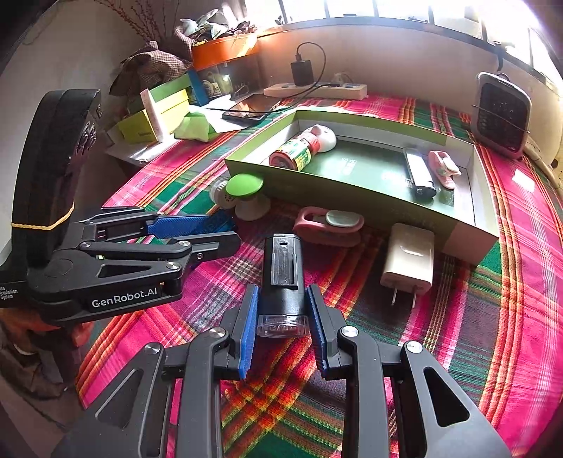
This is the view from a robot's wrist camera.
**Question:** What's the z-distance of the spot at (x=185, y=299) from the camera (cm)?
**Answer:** It's 14.7 cm away.

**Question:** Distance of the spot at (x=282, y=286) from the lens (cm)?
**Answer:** I'd say 11.2 cm.

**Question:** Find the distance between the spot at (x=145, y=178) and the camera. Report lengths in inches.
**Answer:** Roughly 12.4 in from the viewpoint.

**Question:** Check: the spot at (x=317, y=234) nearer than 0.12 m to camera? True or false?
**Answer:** False

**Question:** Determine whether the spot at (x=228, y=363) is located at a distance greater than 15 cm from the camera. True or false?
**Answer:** False

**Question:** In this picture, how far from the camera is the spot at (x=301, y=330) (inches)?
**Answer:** The camera is 4.0 in from the spot at (x=301, y=330).

